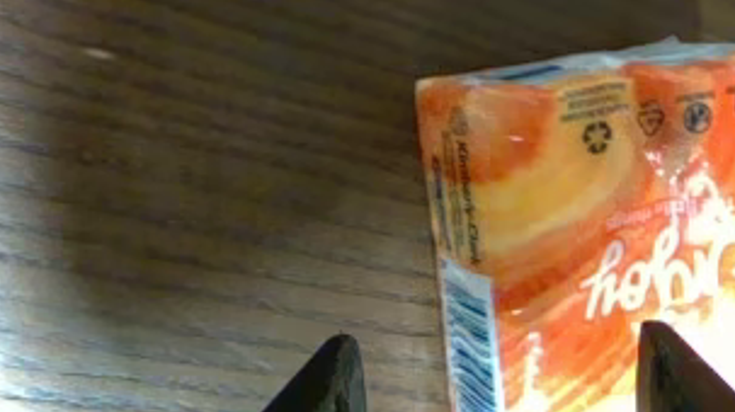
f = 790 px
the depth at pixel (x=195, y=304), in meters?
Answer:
0.122 m.
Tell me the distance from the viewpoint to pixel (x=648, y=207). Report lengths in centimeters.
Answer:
11.0 cm.
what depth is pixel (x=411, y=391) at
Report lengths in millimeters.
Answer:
136 mm.
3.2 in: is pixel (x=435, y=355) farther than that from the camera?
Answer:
Yes.
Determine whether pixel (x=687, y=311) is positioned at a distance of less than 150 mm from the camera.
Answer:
Yes.
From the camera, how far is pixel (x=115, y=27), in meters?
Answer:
0.110 m.
